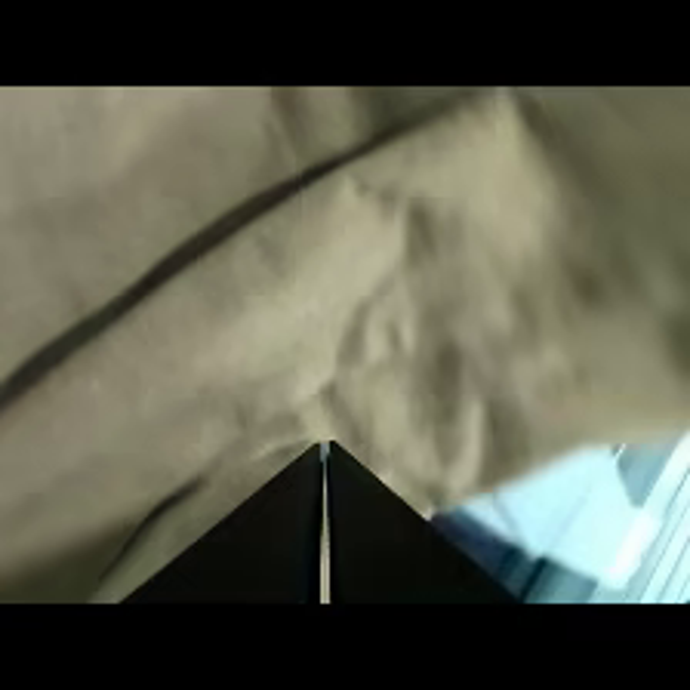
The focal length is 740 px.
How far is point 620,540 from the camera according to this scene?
17.29 inches

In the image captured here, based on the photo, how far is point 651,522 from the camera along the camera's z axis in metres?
0.473

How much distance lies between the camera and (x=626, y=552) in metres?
0.451

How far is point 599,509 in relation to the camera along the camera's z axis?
0.406 metres

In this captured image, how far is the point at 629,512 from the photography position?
440 mm

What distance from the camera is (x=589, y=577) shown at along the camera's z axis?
0.418 metres

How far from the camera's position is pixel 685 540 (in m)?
0.523

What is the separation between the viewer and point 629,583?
1.535ft
